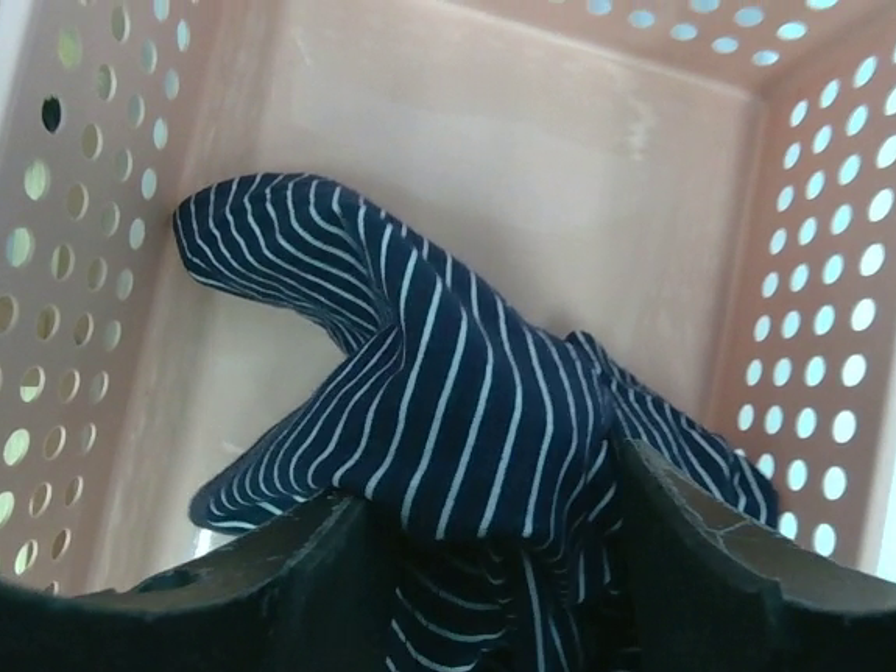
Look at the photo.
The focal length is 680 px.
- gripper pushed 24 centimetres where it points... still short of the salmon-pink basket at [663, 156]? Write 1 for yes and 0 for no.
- 0
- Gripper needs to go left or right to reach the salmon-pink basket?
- right
